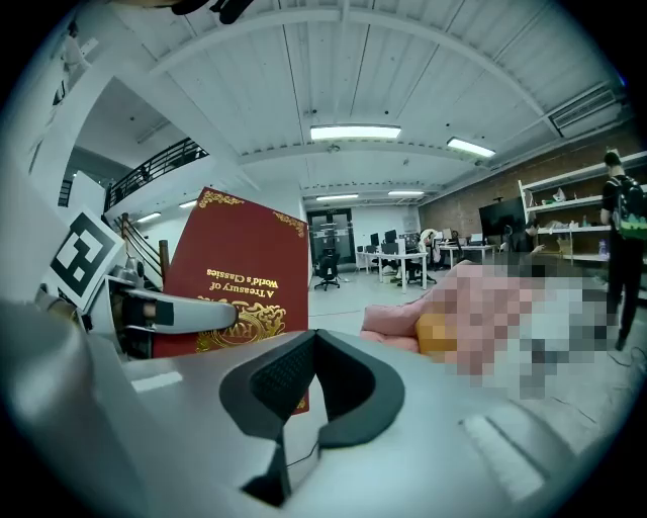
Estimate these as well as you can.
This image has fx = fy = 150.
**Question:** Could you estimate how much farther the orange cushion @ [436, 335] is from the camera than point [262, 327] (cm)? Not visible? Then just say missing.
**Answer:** Around 39 centimeters, I think.

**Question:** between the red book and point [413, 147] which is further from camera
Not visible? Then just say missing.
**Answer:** Point [413, 147] lies farther out.

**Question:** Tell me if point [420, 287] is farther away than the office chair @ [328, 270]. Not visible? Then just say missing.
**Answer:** Nope

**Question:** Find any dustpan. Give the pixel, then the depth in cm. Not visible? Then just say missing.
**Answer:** missing

